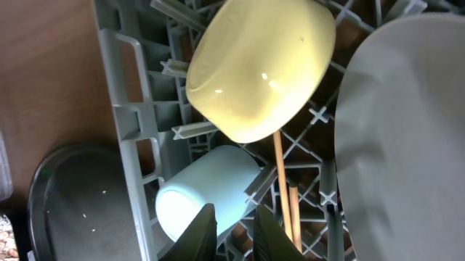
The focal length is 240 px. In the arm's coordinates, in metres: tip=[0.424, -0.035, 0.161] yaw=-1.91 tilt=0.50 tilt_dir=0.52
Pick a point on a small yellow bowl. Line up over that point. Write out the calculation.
Small yellow bowl: at (262, 57)
Going straight down, the gripper lands at: (287, 150)
Gap right in the image ≈ -0.002 m
Gap up in the image ≈ 0.071 m
Image right, in the arm's axes = (cos(yaw), sin(yaw)) = (cos(-1.91), sin(-1.91)) = (-0.333, -0.943)
Image up, in the arm's axes = (-sin(yaw), cos(yaw)) = (0.943, -0.333)
Move = gap right × image right + gap up × image up = -0.002 × (-0.333, -0.943) + 0.071 × (0.943, -0.333) = (0.068, -0.022) m
Target = tip + move = (0.424, -0.035) + (0.068, -0.022) = (0.492, -0.057) m
Length of the move = √(0.068² + (-0.022)²) = 0.071 m
Lined up before moving (within 0.02 m)? 0.071 ≥ 0.02, so no
